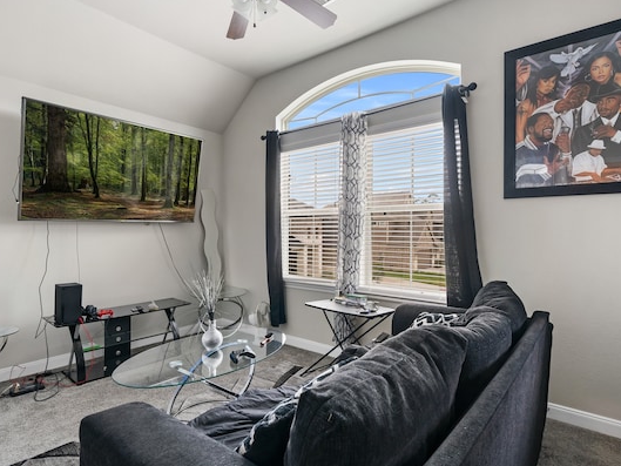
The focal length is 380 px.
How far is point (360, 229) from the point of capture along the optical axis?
345cm

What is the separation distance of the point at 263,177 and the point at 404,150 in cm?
166

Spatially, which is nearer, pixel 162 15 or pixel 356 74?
pixel 162 15

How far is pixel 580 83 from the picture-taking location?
2.48m

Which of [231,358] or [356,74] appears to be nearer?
[231,358]

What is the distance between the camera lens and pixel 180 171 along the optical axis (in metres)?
4.03

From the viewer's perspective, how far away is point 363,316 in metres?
2.89

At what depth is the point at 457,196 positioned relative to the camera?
2.86 m

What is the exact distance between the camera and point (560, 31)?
8.45ft

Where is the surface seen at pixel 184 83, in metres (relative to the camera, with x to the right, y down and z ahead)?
(-1.33, -1.57, 3.92)

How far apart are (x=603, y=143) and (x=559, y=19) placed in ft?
2.92

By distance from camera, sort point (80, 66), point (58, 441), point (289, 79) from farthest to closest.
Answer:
point (289, 79) > point (80, 66) > point (58, 441)

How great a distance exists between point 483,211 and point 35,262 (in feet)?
12.3

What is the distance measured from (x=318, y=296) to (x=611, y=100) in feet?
8.84

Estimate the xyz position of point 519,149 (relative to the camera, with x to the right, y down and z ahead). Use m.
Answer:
(1.43, -0.57, 2.69)

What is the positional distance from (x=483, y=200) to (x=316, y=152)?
1.74 meters

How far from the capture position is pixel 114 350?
3.25m

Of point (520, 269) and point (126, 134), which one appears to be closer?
point (520, 269)

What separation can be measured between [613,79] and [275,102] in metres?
2.91

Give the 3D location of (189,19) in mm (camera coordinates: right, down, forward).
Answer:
(-1006, -1770, 3092)

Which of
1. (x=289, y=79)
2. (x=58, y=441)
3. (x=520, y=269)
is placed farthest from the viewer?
(x=289, y=79)

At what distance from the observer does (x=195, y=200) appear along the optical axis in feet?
14.3

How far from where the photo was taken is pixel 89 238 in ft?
11.7
